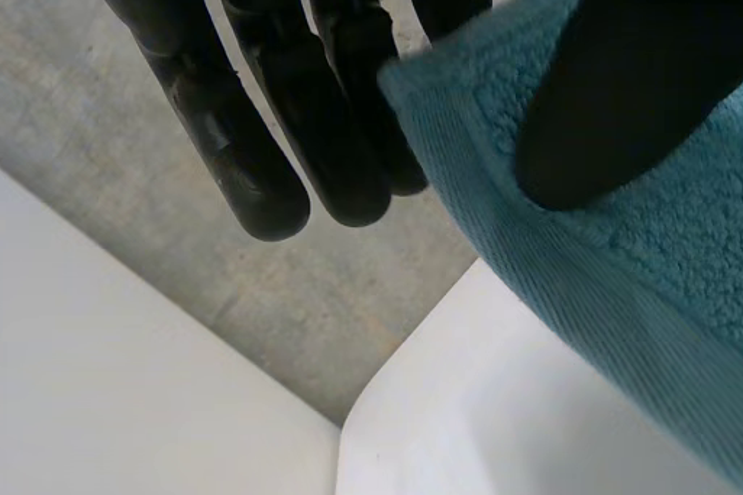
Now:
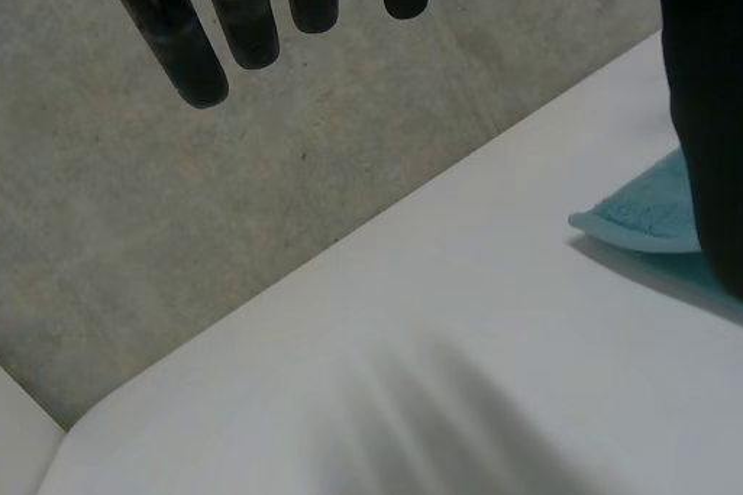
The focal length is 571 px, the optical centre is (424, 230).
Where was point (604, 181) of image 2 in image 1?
out of view
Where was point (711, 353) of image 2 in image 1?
out of view
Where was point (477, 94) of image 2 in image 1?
out of view
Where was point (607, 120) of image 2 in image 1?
out of view
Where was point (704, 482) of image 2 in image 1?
out of view
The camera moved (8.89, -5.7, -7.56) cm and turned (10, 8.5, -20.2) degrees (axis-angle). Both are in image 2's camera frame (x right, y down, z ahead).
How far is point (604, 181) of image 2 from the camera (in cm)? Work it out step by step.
Same point in image 1: out of view, so can't triangulate
Depth by eye ≈ 42.4 cm
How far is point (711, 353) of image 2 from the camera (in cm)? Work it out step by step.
Same point in image 1: out of view, so can't triangulate
Depth by eye ≈ 22.6 cm
